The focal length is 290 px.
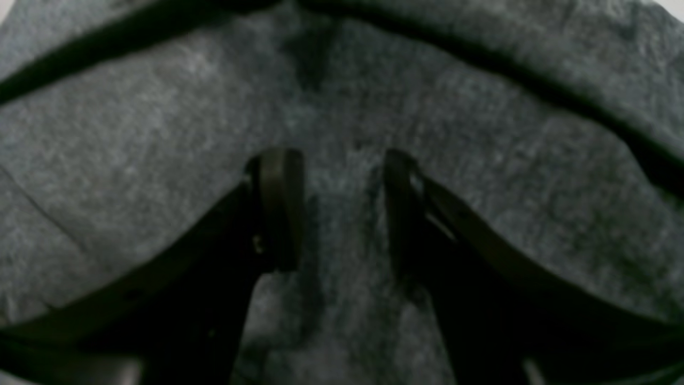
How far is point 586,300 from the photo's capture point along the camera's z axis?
5.1 cm

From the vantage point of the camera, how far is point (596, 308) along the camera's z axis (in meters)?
0.049

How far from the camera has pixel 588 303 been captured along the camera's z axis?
1.98 inches
